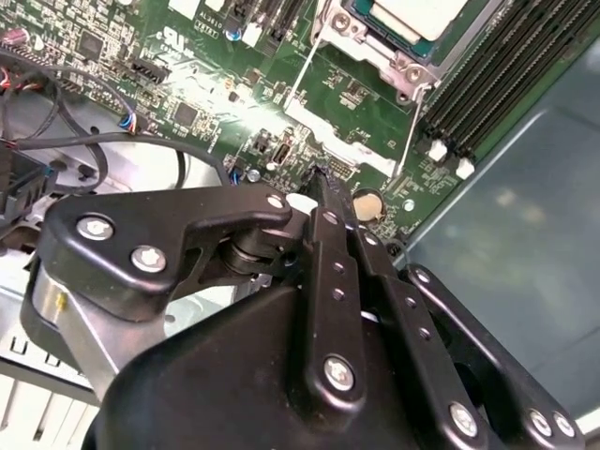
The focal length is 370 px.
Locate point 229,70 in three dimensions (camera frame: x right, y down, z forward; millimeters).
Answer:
(-38, -83, 202)

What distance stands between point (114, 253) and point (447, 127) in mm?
193

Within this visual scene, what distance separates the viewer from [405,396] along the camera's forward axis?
0.250 ft

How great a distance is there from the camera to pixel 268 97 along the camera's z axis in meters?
0.209

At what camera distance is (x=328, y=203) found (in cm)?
14.5

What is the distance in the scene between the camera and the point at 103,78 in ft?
0.679

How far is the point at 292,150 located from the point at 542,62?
14.1cm

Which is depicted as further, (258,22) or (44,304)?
(258,22)

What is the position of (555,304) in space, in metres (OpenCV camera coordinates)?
(0.099, 0.032, 0.142)

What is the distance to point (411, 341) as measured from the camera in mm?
83

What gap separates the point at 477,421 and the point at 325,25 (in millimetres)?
177

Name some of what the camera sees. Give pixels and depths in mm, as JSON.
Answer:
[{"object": "round coin battery", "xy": [366, 205], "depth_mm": 237}]

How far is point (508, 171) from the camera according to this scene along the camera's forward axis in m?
0.201

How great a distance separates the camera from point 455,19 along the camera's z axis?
0.182 metres

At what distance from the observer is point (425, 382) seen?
73 millimetres

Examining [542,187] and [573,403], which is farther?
[542,187]

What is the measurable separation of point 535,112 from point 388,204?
0.096 m

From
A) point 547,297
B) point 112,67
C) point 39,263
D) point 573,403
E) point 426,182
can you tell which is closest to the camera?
point 39,263
